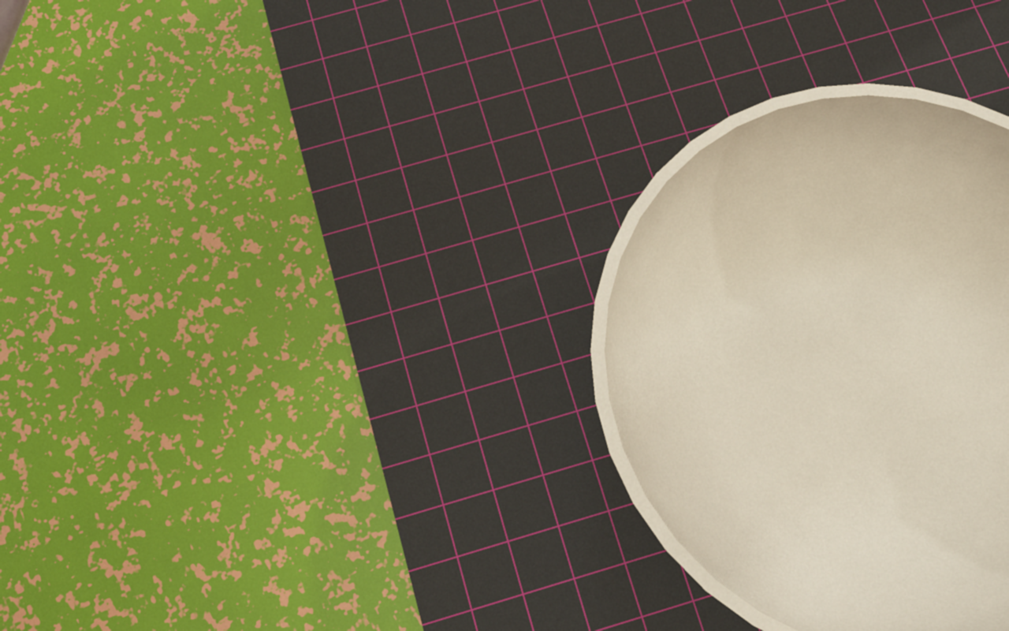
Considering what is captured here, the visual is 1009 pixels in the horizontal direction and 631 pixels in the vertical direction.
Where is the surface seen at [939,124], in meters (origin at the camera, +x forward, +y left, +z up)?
(0.218, -0.104, 0.046)

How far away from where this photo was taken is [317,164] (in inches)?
9.98

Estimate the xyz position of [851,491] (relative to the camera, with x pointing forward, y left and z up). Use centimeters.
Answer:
(22.3, -8.5, -4.3)

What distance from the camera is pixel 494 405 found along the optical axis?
23.5 centimetres

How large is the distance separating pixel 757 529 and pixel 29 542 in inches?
7.09

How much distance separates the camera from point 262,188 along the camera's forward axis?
253 millimetres

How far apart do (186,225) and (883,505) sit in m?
0.195

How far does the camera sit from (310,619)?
0.223 m

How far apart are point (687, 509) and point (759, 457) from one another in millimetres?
27

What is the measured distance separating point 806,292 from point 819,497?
52 millimetres

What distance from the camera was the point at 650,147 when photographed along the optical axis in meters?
0.252

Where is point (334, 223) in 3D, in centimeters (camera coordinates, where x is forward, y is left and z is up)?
(24.9, 4.6, 2.5)

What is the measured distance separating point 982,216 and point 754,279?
0.057 meters

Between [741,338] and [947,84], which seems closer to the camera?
[741,338]

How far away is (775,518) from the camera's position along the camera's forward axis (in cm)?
22.0

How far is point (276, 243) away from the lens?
0.816ft

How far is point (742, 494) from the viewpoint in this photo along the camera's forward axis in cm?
22.2

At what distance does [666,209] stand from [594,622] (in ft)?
0.332

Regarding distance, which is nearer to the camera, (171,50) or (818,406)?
(818,406)

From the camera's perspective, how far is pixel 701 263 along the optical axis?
0.233m

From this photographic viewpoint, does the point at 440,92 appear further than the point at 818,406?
Yes
